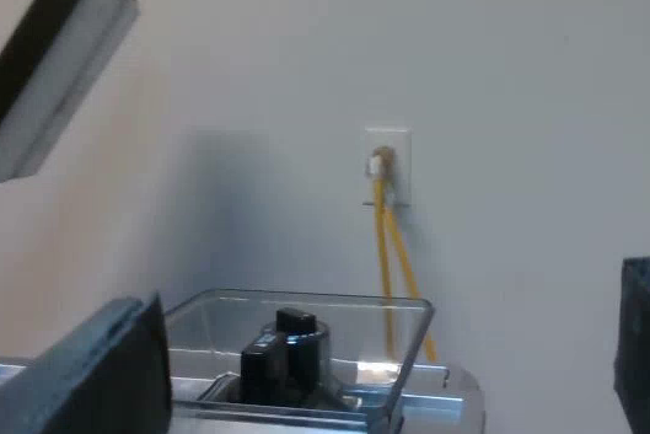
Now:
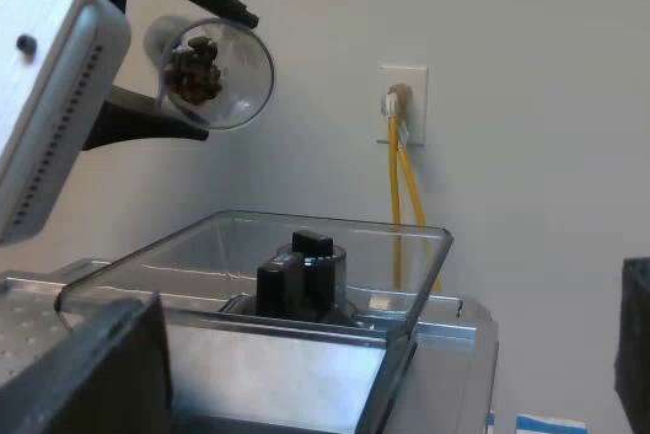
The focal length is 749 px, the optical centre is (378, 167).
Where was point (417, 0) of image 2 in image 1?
[396, 65]
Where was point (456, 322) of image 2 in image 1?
[442, 393]
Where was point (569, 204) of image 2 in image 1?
[556, 259]
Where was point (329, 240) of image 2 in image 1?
[313, 317]
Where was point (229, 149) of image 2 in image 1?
[216, 217]
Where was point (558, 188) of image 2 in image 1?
[544, 244]
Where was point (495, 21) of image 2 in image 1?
[474, 82]
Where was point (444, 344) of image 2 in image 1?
[431, 417]
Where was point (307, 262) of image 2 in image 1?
[291, 341]
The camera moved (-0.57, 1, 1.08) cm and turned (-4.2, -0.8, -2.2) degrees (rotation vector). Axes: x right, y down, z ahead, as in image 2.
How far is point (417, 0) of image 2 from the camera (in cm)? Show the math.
Match in image 1: (396, 65)
Lens distortion: small
Without the rotation = (396, 65) rotated by (4.2, 0.8, 2.2) degrees = (412, 9)
Shift in y = 9 - 0 = 9 px, too small to triangulate
Depth by eye ≈ 113.2 cm
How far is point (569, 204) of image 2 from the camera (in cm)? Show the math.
Match in image 1: (556, 259)
Lens distortion: small
Without the rotation = (556, 259) rotated by (4.2, 0.8, 2.2) degrees = (563, 211)
Shift in y = 211 - 204 = 7 px, too small to triangulate
Depth by eye ≈ 114.1 cm
